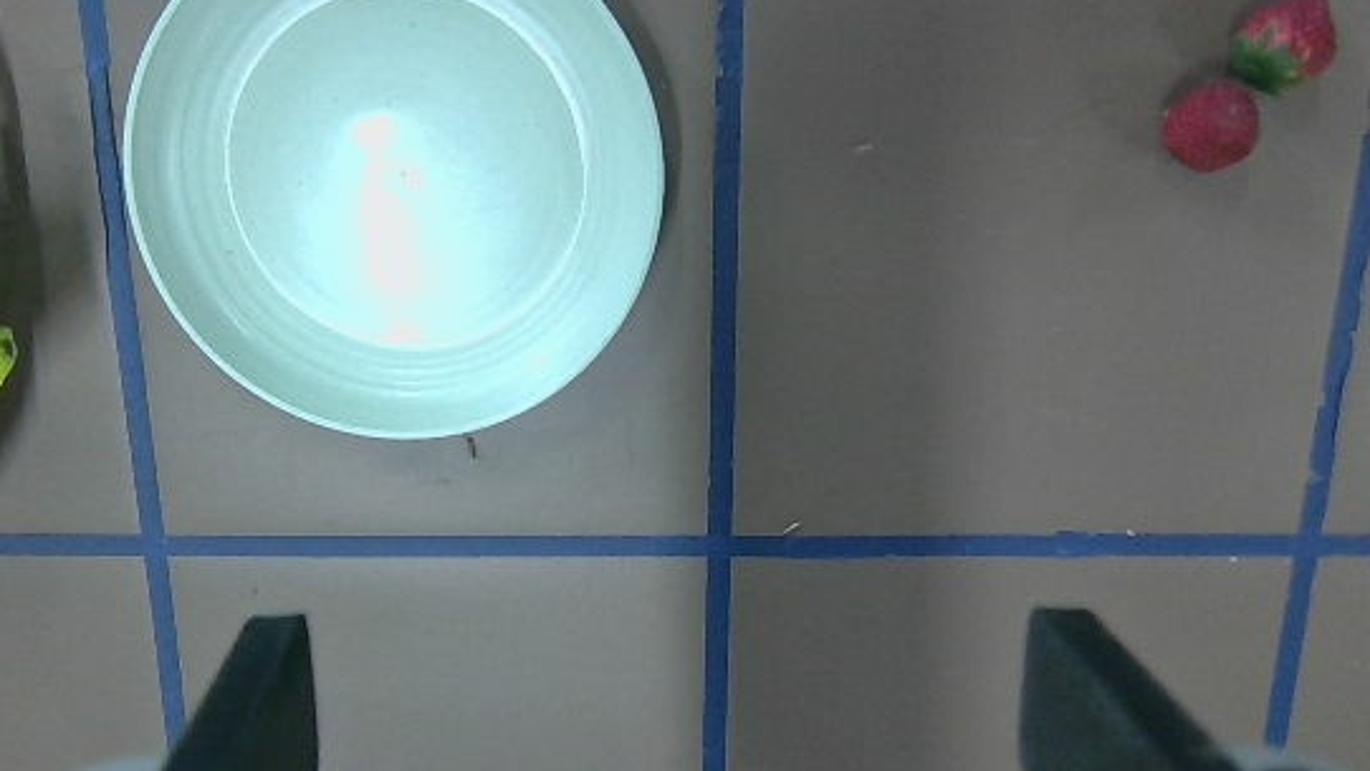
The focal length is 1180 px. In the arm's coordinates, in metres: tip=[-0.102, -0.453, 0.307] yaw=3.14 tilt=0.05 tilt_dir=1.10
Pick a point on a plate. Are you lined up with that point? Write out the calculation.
Plate: at (395, 147)
Going straight down, the gripper lands at: (648, 256)
Error right in the picture ~ -0.094 m
Error up in the picture ~ 0.041 m
Picture right, in the arm's axes = (cos(yaw), sin(yaw)) = (cos(3.14), sin(3.14)) = (-1.000, 0.002)
Picture up, in the arm's axes = (-sin(yaw), cos(yaw)) = (-0.002, -1.000)
Move = error right * picture right + error up * picture up = -0.094 * (-1.000, 0.002) + 0.041 * (-0.002, -1.000) = (0.094, -0.041) m
Goal = tip + move = (-0.102, -0.453) + (0.094, -0.041) = (-0.008, -0.494) m
Distance to move = sqrt(0.094**2 + (-0.041)**2) = 0.103 m
Lined up (within 0.02 m)? 0.103 >= 0.02, so no
